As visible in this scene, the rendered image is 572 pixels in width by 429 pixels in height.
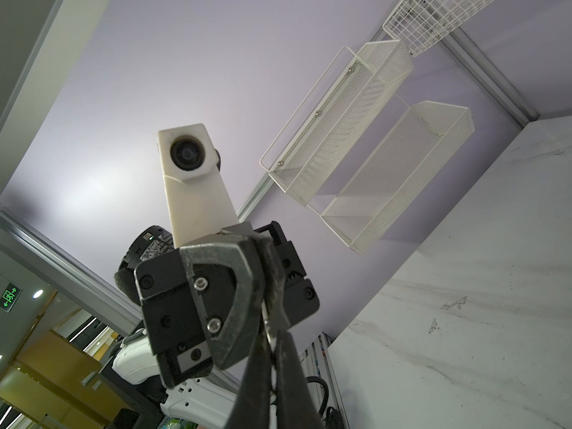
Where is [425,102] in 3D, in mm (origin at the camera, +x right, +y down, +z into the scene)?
(293, -221, 522)

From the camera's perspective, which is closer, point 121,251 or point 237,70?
point 237,70

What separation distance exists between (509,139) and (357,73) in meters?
0.417

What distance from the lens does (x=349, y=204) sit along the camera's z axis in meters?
0.611

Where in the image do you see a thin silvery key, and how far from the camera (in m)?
[267, 327], 0.094 m

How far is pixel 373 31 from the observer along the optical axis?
1.817 feet

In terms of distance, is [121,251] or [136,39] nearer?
[136,39]

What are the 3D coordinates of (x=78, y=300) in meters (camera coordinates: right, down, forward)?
(-0.593, 0.229, 0.654)

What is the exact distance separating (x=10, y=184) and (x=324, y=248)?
0.841m

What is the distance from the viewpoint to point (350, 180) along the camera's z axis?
0.607 m

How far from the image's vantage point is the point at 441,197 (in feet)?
2.115

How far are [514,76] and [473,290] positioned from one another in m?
0.465

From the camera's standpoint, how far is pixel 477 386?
0.360m

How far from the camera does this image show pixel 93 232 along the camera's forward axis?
618mm

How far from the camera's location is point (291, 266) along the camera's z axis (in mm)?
175

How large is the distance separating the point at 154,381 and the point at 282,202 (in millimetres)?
428

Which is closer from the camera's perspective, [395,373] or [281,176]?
[395,373]

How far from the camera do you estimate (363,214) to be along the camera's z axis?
608 millimetres
